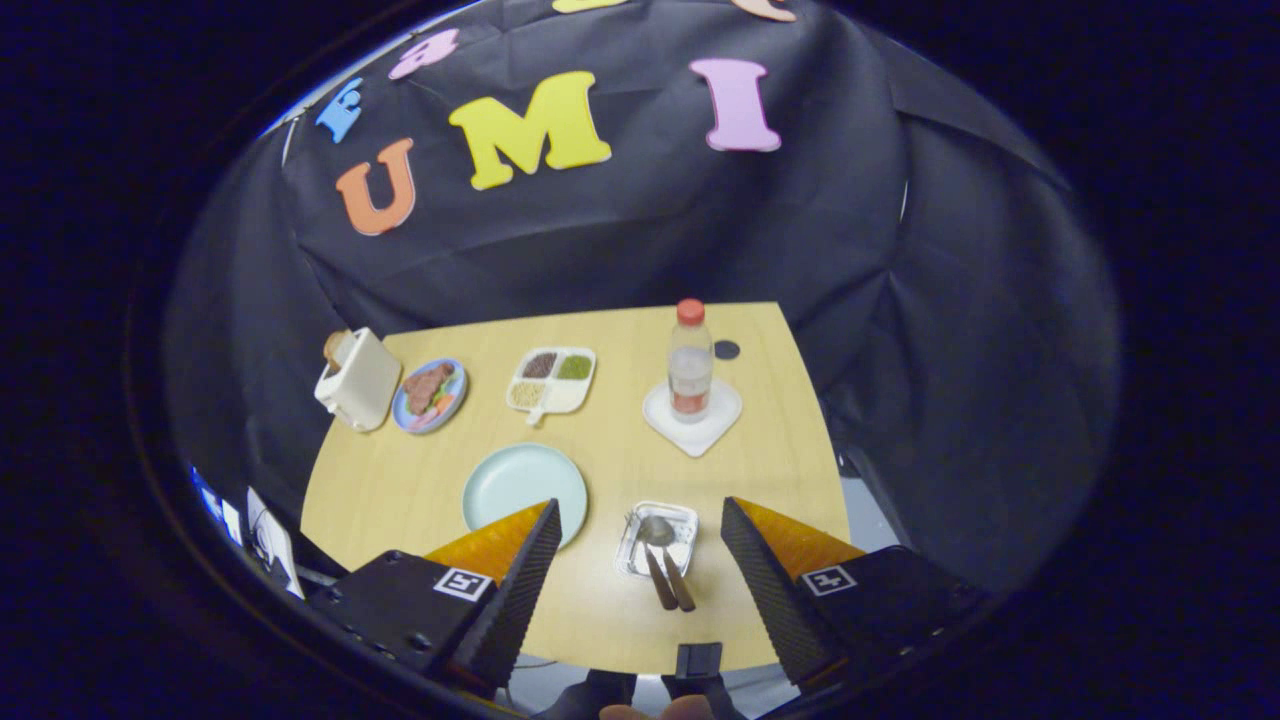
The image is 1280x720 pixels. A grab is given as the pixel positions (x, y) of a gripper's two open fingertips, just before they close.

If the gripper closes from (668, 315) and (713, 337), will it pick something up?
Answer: Yes

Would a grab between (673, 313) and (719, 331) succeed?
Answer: Yes

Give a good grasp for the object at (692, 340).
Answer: [[669, 321], [712, 321]]

